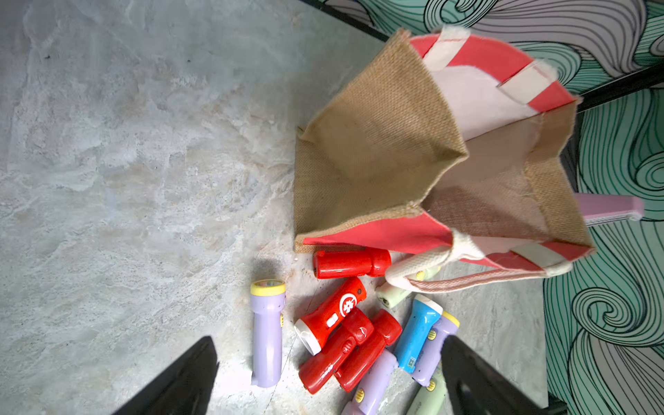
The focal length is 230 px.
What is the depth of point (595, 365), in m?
0.562
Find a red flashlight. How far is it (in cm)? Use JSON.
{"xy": [356, 329], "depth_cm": 33.6}
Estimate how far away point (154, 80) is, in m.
0.300
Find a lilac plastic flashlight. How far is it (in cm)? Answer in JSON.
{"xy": [268, 290], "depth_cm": 29.0}
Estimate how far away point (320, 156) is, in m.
0.346
